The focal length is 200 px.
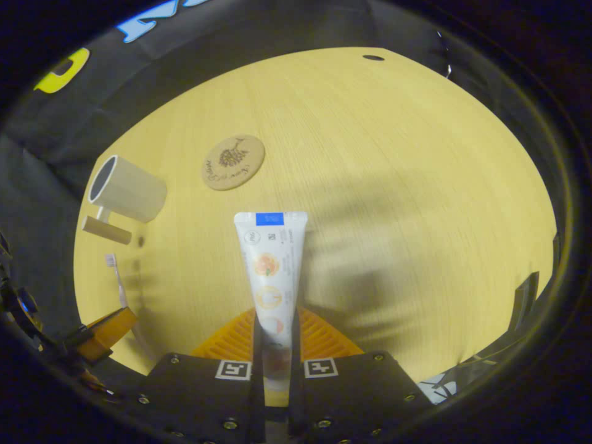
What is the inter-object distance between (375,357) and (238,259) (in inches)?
6.43

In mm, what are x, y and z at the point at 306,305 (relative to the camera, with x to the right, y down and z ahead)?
(11, 86, 166)

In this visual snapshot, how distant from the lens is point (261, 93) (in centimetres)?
28.8

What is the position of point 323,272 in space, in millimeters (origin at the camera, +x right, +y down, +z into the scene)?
(26, 51, 174)

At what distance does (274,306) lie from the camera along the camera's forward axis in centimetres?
10.1

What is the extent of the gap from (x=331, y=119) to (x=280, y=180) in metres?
0.124

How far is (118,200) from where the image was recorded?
0.172 metres

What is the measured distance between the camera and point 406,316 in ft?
0.469

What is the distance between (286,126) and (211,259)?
217mm

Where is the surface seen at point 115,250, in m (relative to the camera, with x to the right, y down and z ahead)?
(-0.332, 0.057, 0.251)

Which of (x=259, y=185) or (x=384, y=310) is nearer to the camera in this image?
(x=384, y=310)

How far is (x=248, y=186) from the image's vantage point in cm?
22.2

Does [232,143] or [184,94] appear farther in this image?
[184,94]

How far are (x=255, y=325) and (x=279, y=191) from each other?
15.3 centimetres

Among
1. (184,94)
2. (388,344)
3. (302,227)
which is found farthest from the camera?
(184,94)

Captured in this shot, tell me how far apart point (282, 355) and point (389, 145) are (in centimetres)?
25.6

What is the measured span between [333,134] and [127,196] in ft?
0.902

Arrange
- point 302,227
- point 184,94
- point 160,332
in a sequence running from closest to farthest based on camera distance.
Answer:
point 302,227
point 160,332
point 184,94

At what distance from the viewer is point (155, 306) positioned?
0.195m

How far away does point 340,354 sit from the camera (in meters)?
0.076

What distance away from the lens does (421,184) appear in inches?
7.02

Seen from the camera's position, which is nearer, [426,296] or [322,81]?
[426,296]

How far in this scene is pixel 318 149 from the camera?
0.718 ft
